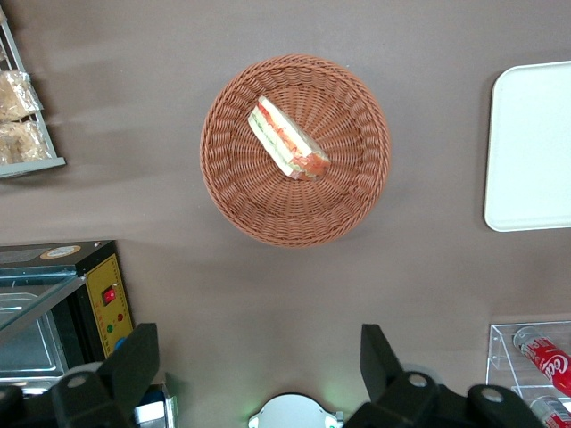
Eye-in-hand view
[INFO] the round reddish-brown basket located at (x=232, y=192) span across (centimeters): 29
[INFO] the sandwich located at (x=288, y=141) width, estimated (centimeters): 6
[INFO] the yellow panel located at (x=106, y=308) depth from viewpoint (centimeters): 60
